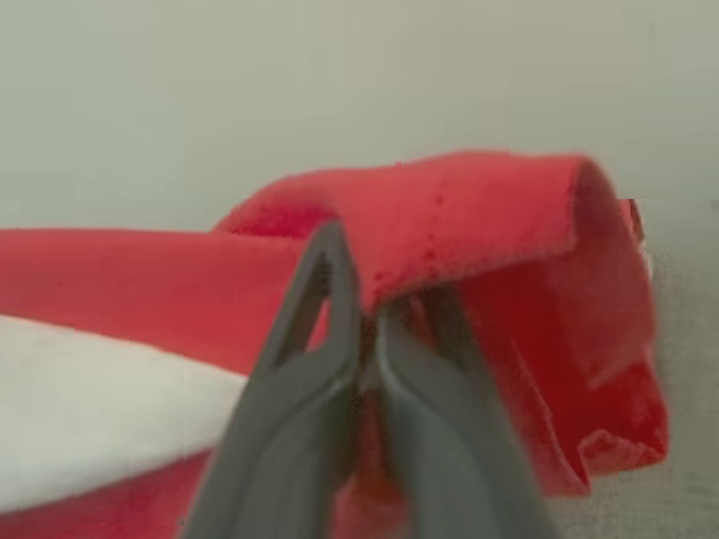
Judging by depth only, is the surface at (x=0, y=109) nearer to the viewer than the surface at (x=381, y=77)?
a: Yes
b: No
b
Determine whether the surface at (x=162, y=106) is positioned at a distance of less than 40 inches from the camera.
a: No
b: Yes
b
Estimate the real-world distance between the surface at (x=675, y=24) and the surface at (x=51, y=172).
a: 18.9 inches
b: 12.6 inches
a
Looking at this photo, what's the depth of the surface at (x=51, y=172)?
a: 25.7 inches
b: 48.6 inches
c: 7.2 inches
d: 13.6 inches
a
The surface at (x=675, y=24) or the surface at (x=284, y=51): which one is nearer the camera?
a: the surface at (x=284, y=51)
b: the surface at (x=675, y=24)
b
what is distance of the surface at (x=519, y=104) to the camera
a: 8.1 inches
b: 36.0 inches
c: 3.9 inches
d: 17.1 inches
d
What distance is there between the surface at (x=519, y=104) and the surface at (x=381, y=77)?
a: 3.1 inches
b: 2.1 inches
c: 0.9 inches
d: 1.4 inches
a
